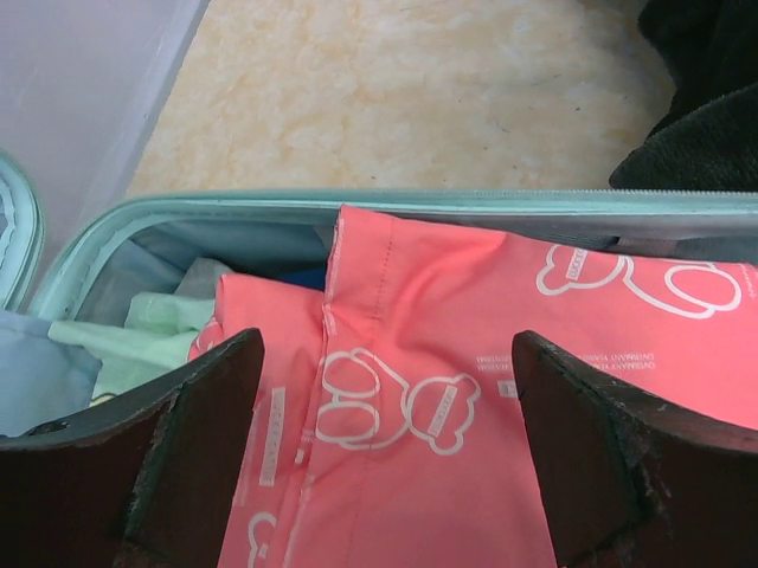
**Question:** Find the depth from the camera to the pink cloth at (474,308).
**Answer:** 17.4 centimetres

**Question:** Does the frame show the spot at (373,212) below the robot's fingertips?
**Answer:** no

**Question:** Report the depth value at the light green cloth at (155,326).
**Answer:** 23.3 centimetres

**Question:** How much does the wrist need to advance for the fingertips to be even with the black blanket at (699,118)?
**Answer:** 9.0 centimetres

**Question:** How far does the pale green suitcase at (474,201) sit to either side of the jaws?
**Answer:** 3.7 centimetres to the right

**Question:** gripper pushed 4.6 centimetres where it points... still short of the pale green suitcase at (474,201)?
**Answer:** yes

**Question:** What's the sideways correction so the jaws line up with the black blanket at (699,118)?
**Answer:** 12.5 centimetres to the right

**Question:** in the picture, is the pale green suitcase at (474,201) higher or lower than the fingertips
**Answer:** higher

